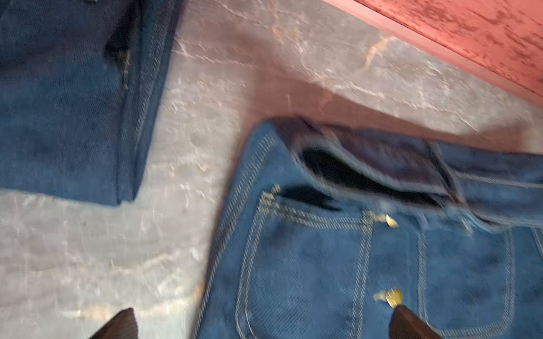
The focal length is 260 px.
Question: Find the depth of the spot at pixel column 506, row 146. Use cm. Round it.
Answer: Roughly 34 centimetres from the viewpoint.

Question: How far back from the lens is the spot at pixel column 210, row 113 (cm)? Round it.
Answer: About 23 centimetres.

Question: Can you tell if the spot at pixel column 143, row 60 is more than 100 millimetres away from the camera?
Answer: Yes

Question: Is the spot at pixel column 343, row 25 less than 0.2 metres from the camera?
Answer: No

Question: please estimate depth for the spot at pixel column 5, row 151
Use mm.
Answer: About 149 millimetres from the camera.

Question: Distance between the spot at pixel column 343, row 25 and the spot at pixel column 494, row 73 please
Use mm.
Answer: Just about 211 millimetres.

